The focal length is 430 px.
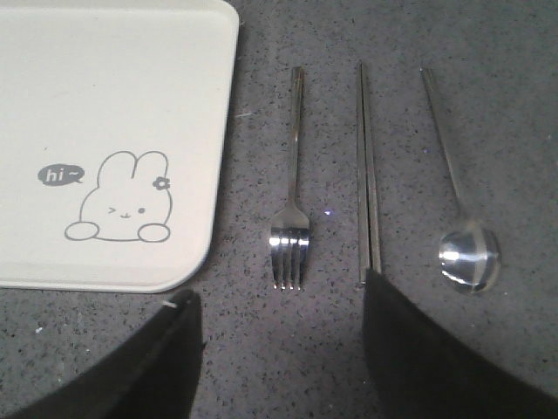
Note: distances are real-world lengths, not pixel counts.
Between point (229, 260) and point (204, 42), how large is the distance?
19.8cm

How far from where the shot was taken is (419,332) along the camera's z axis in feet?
0.281

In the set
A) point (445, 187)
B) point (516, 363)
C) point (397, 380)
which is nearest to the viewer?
point (397, 380)

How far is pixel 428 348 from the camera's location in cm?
8.0

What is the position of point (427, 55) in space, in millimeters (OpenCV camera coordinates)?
(124, -118, 355)

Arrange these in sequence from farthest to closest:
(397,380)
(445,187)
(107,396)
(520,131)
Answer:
(520,131) > (445,187) > (397,380) > (107,396)

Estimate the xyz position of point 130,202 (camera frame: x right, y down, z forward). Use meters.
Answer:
(-0.098, 0.002, 0.289)

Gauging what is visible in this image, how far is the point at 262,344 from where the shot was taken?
24.4 cm

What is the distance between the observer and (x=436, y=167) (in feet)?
0.984

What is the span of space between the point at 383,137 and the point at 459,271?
108 millimetres

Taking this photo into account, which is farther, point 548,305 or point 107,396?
point 548,305

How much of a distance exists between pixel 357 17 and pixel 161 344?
1.193 feet

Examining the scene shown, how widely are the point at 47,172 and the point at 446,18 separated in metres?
0.345

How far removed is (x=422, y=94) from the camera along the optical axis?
0.334 meters

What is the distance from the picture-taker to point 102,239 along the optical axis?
276 mm

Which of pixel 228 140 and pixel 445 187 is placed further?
pixel 228 140

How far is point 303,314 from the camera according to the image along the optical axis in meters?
0.252

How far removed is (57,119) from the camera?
326mm

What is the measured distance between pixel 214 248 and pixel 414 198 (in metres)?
0.136

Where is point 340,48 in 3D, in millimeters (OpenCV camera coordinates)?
(54, -126, 361)

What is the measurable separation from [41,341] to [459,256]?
0.252 metres

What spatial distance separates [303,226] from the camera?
276 mm
